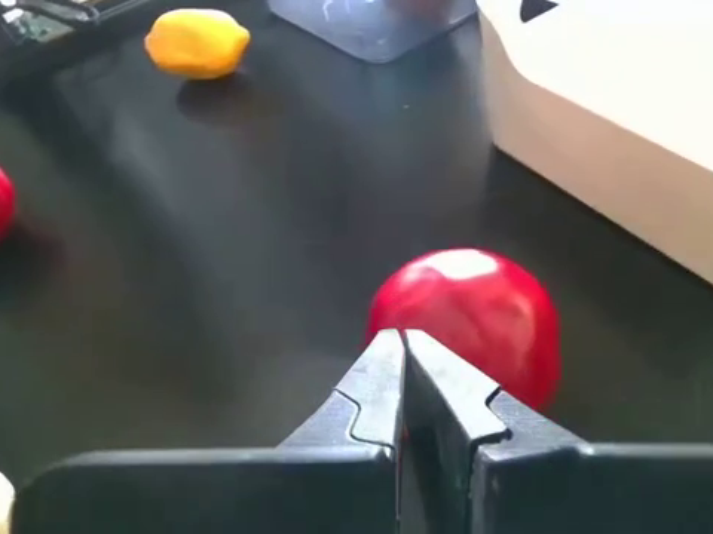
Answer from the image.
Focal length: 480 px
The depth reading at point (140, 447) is 0.20 meters.
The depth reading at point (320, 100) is 0.35 meters.
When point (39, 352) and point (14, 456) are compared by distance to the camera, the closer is point (14, 456).
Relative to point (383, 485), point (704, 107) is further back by 0.21 meters.
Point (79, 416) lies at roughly 0.22 meters from the camera.
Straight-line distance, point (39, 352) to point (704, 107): 0.37 meters.
